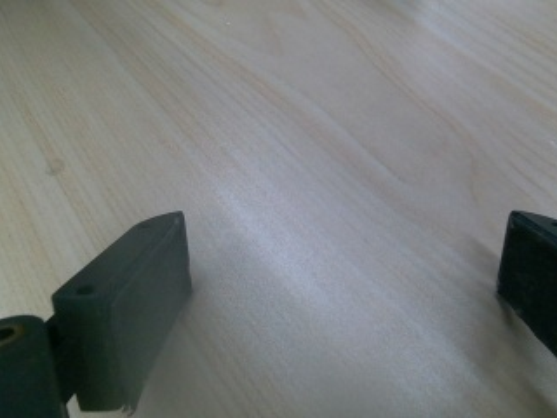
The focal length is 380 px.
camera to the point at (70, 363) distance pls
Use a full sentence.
The point at (70, 363) is at a depth of 6.3 centimeters.

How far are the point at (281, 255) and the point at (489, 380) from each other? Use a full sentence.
From the point at (281, 255) to the point at (489, 380) it is 6.1 centimeters.

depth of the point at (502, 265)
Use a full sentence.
Looking through the camera, the point at (502, 265) is about 9.0 centimeters away.

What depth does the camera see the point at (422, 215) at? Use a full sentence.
The depth at the point at (422, 215) is 10.9 centimeters.

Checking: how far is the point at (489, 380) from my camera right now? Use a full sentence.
The point at (489, 380) has a depth from the camera of 8.6 centimeters.

